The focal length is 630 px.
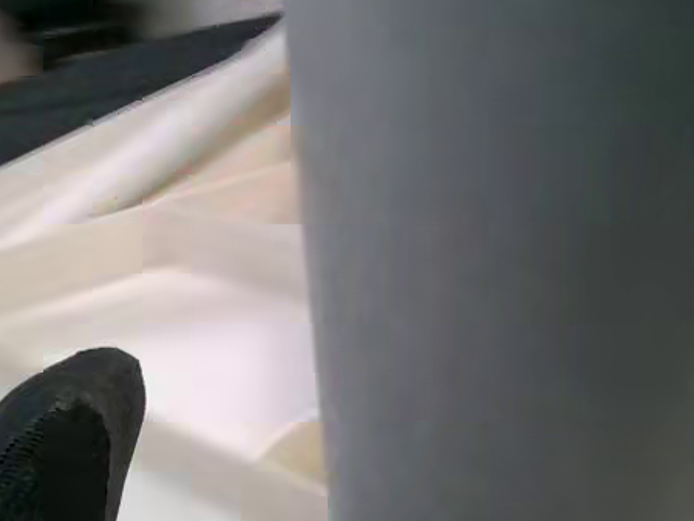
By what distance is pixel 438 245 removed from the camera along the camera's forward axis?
78 millimetres

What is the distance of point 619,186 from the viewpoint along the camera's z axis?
0.078 metres

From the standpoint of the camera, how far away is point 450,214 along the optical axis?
7.2cm

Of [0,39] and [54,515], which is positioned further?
[0,39]

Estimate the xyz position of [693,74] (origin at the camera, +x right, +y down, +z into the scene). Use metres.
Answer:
(0.039, -0.021, 0.075)

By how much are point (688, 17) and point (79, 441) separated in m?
0.082

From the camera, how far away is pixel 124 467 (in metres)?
0.090

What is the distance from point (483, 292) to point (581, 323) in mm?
12

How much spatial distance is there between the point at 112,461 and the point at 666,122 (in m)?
0.082

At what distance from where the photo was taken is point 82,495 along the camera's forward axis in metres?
0.075

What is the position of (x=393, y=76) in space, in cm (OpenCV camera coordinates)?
(0.5, -1.9, 6.6)

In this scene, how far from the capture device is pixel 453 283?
0.262ft

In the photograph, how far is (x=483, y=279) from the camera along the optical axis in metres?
0.077

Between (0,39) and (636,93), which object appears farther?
(0,39)

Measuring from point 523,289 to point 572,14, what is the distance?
0.098 ft

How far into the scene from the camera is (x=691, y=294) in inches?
3.22

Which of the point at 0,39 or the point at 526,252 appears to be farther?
the point at 0,39

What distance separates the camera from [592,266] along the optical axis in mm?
72

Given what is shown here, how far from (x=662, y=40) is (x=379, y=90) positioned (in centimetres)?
3.1

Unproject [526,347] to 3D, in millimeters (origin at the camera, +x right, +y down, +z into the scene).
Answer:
(22, 11, 80)
